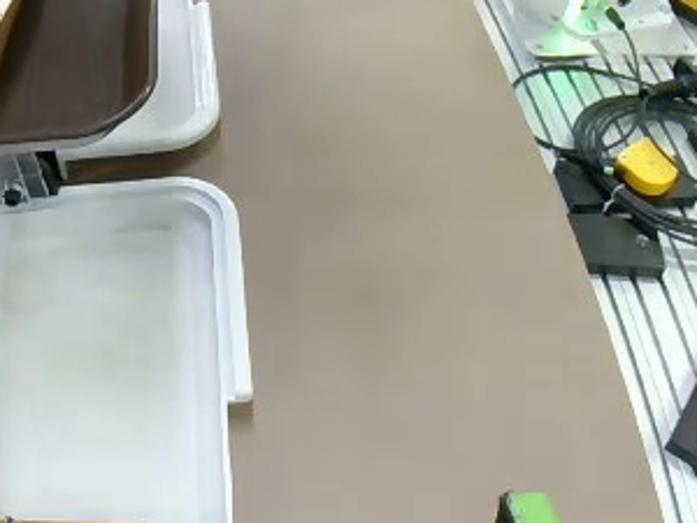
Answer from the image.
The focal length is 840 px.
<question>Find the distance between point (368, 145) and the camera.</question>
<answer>Roughly 25.8 in</answer>
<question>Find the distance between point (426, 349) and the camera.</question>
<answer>Roughly 21.4 in</answer>
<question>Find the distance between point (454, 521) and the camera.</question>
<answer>Roughly 18.7 in</answer>
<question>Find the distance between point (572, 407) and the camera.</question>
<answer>Roughly 20.7 in</answer>
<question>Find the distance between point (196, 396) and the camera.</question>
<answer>Roughly 19.8 in</answer>
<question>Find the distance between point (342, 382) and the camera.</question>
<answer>Roughly 20.7 in</answer>
